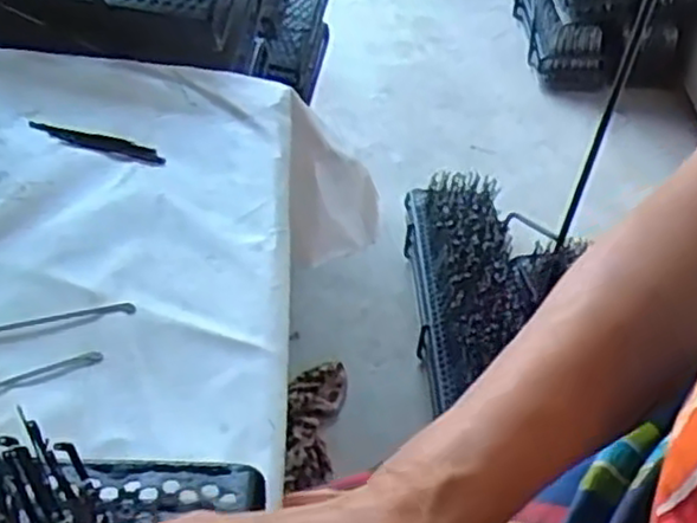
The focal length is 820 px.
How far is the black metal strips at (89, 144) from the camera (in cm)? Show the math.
Edges: (29, 125), (163, 158)
Real size ≈ 11.4 cm
Size in pixels = √((163 - 29)² + (158 - 125)²) = 138 px
Depth = focal length · real size / size in pixels = 820 · 11.4 / 138 = 67.7 cm
